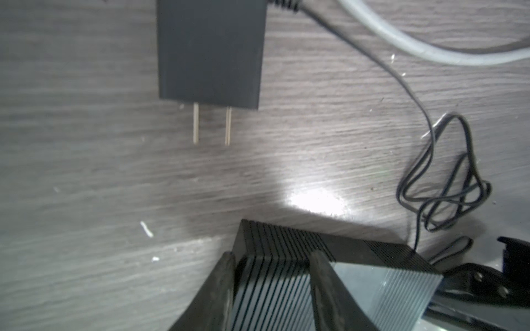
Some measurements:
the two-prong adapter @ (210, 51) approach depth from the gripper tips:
1.0 cm
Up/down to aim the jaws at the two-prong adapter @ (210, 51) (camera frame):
up
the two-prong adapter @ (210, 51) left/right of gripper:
left
